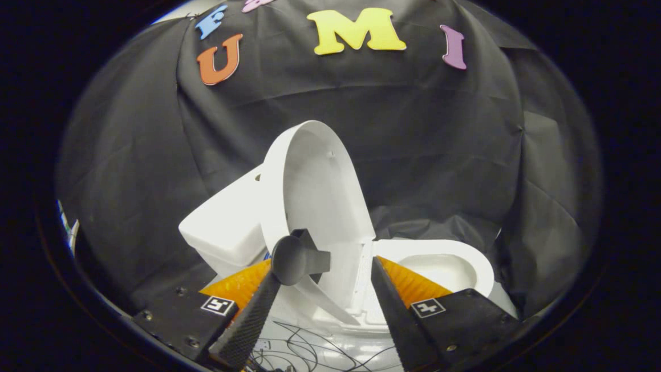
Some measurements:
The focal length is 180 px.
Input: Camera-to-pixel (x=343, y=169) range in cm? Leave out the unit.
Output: 47.3
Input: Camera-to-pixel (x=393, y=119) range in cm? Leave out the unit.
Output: 74.4
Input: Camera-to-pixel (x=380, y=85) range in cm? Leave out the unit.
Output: 65.6
